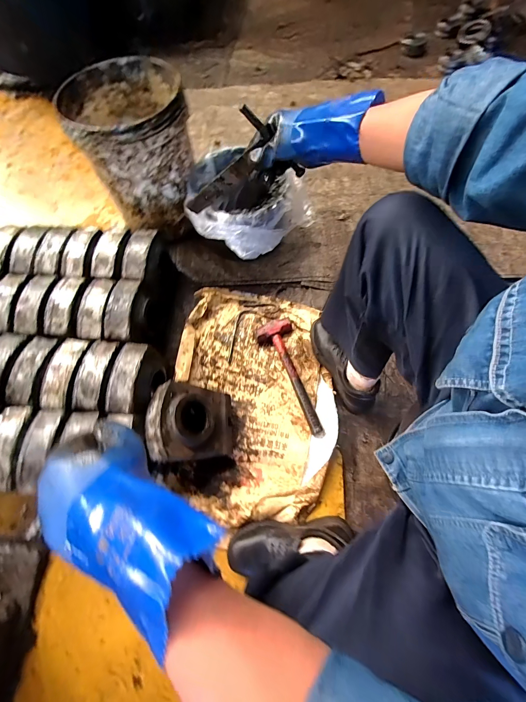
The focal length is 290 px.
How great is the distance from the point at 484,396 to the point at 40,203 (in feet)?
4.603

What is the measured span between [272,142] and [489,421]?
0.482 m

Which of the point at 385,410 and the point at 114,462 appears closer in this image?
the point at 114,462

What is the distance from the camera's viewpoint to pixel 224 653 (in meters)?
0.181

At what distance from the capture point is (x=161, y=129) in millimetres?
657

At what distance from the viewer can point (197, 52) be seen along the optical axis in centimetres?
120.3

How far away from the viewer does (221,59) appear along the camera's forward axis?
1.196m

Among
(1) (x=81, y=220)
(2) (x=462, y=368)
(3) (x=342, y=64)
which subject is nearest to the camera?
(2) (x=462, y=368)

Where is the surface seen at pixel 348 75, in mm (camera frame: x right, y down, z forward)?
(332, -1066, 1115)

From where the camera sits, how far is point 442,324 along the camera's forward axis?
400 millimetres

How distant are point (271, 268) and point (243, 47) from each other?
1.031m

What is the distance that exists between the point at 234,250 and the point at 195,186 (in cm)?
21.9

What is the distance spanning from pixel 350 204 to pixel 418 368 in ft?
2.468

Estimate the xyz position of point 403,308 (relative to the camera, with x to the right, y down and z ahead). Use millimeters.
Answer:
(198, -59, 408)

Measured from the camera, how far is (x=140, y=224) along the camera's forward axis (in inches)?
34.08

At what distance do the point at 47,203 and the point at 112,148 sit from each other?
59.5 centimetres

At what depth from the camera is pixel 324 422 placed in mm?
725

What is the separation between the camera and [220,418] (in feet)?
2.227

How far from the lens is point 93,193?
3.203 feet

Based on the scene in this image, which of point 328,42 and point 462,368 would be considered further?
point 328,42

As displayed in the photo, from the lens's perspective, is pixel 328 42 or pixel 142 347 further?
pixel 328 42

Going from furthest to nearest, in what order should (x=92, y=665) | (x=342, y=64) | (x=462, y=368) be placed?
1. (x=342, y=64)
2. (x=92, y=665)
3. (x=462, y=368)

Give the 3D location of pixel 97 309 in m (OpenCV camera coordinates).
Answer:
(-0.388, -0.097, 0.675)
